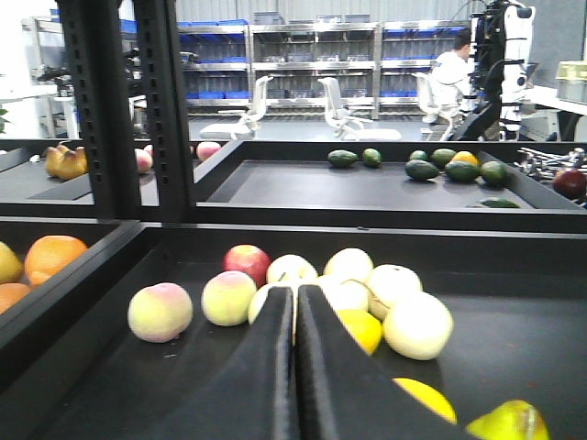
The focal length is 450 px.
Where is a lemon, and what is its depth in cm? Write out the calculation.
Location: (365, 329)
Edge pixels: (349, 310), (378, 344)
Apparent size = √((378 − 349)² + (344 − 310)²) = 45 px
Actual size ≈ 5.1 cm
Depth = focal length × actual size ÷ apparent size = 450 × 5.1 ÷ 45 = 51.0 cm
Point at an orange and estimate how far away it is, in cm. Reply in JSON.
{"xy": [51, 252], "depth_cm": 70.0}
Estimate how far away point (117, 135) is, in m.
0.85
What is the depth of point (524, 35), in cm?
207.0
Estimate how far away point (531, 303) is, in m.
0.68
